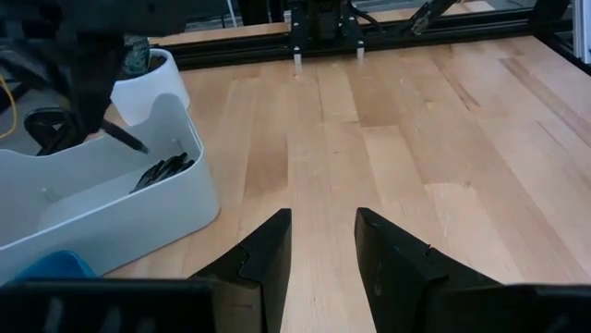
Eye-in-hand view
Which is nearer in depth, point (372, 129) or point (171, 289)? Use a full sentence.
Between point (372, 129) and point (171, 289), the one closer to the camera is point (171, 289).

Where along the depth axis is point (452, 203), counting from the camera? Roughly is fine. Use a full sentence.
The depth of point (452, 203) is 29cm.

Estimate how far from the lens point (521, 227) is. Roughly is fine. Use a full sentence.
Measured from the camera, point (521, 227) is 26cm away.

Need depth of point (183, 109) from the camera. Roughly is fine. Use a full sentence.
The estimated depth of point (183, 109) from the camera is 30cm.

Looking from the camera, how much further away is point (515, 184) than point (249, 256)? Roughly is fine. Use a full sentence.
Behind point (249, 256), at a greater camera distance, sits point (515, 184), by 23cm.

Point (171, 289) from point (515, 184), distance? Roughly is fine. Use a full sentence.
From point (171, 289) to point (515, 184) it is 35cm.

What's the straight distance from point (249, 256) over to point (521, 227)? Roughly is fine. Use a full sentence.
The vector from point (249, 256) to point (521, 227) has a length of 29cm.

